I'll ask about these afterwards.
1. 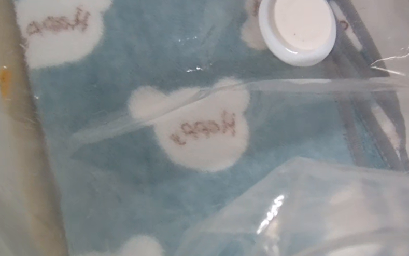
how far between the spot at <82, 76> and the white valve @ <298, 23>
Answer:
The distance is about 0.119 metres.
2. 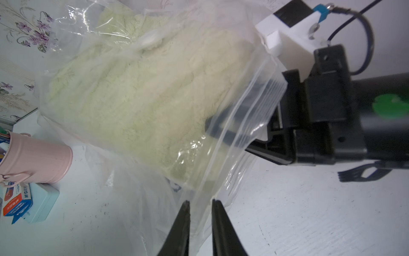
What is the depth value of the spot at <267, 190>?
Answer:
0.243 metres.
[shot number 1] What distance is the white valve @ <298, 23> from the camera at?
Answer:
0.193 metres.
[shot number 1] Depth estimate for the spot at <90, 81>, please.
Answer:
Somewhere near 0.184 metres.
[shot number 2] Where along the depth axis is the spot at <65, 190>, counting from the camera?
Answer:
It's 0.337 metres away.
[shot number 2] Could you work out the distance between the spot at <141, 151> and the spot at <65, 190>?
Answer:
That's roughly 0.311 metres.
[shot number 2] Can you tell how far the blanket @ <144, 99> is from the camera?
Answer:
0.200 metres.
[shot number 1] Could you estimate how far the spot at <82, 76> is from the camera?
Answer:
0.185 metres or so.
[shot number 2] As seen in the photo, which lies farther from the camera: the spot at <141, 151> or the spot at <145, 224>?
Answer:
the spot at <145, 224>
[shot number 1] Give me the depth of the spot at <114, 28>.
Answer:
Estimated at 0.184 metres.
